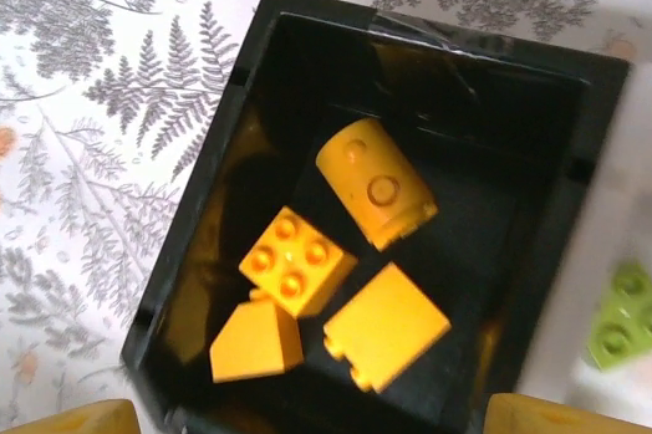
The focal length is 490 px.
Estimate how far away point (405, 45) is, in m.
0.155
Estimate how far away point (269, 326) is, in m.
0.198
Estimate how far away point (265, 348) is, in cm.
19.8
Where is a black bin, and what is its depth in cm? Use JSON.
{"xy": [499, 120], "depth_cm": 18.3}
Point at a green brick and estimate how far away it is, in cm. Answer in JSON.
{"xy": [635, 321], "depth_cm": 17.5}
